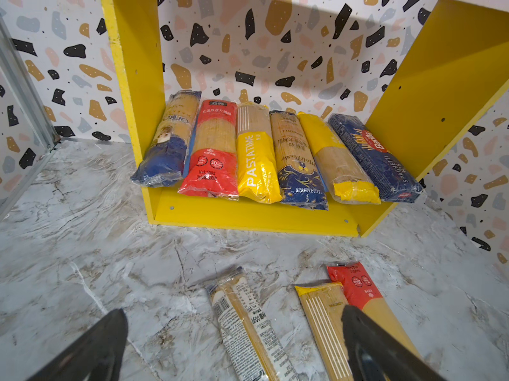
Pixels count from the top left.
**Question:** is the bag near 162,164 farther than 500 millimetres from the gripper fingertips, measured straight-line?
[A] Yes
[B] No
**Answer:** [B]

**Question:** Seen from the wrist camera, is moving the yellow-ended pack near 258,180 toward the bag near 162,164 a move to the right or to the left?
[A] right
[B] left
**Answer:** [B]

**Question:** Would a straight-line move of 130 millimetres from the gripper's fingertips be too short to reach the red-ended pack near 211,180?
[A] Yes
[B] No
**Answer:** [A]

